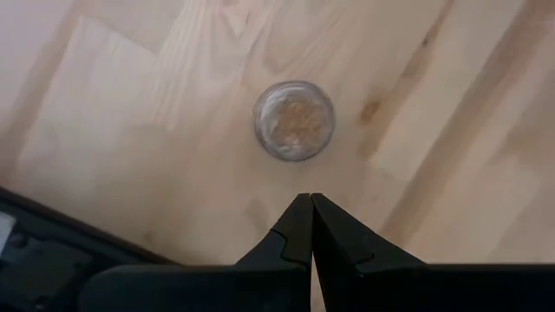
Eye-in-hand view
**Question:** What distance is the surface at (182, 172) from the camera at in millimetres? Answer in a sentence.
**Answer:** It's roughly 185mm from the lens.

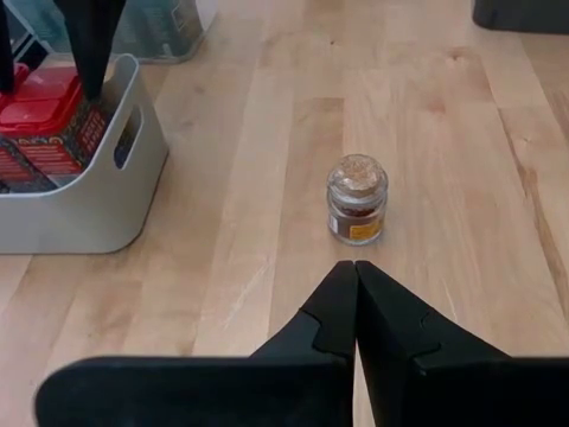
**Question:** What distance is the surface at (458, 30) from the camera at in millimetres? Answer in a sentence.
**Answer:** It's roughly 405mm from the lens.

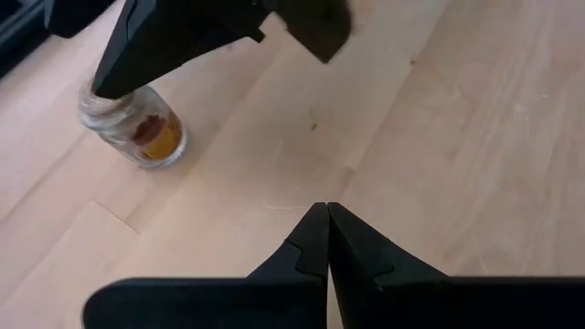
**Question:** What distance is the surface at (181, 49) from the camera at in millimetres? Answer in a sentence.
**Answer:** It's roughly 131mm from the lens.

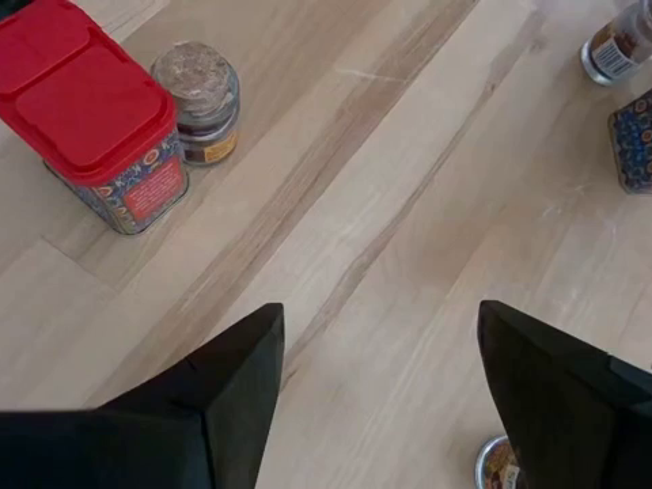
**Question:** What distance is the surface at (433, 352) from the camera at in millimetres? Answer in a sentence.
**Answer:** It's roughly 247mm from the lens.

